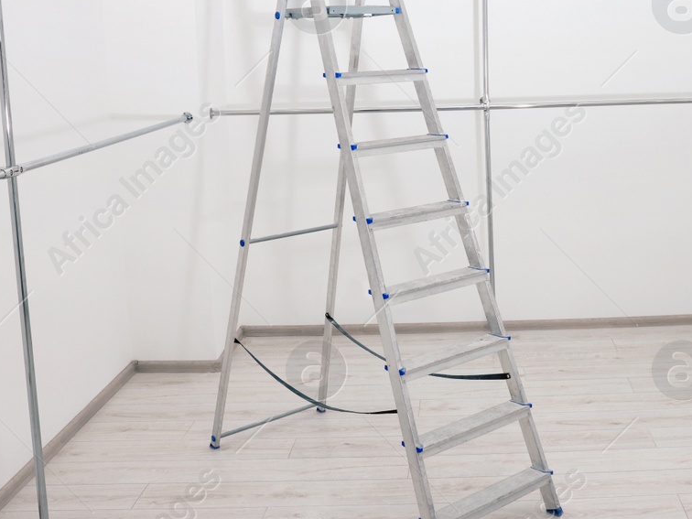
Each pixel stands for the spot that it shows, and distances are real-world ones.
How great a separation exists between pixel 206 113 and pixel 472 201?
1150 mm

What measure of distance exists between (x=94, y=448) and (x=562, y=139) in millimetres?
2126

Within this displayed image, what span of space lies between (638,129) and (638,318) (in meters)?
0.83

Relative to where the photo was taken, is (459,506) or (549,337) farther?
(549,337)

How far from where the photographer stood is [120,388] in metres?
3.73

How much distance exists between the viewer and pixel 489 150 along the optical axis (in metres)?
3.46

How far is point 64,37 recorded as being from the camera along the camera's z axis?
125 inches

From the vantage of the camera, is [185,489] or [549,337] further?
[549,337]

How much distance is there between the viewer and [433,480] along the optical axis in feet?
9.14

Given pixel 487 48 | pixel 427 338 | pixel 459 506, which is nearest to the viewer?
pixel 459 506

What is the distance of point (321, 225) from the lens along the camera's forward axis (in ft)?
12.7

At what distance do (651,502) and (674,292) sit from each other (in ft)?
5.34

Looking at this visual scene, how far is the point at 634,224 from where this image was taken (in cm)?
388

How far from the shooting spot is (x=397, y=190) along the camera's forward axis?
3987 millimetres

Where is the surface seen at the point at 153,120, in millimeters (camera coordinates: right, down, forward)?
(-708, -525, 3598)

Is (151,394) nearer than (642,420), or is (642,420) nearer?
(642,420)

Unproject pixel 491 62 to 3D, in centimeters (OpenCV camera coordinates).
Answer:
(61, -83, 382)

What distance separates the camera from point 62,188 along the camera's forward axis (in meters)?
3.19

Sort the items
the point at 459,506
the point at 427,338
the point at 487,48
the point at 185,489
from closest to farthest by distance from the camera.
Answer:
the point at 459,506, the point at 185,489, the point at 487,48, the point at 427,338

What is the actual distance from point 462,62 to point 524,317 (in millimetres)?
1146

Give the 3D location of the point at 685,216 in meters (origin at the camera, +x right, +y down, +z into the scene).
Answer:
(1.46, -0.18, 3.84)

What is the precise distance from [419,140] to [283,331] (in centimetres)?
181

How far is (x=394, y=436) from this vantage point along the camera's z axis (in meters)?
3.13
